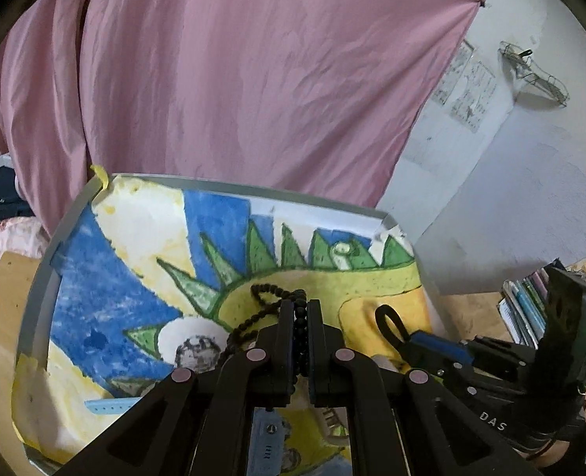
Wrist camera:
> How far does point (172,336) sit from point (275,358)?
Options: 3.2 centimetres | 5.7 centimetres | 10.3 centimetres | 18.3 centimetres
10.3 centimetres
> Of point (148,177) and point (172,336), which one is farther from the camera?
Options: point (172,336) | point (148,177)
point (148,177)
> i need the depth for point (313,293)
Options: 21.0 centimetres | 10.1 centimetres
21.0 centimetres
